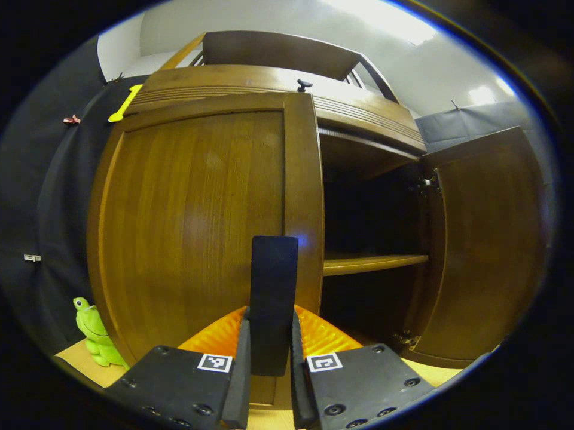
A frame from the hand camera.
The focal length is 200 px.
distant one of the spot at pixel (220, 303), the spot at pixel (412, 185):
the spot at pixel (412, 185)
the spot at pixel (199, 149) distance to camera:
17.5 cm
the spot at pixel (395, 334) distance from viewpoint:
32.8 cm
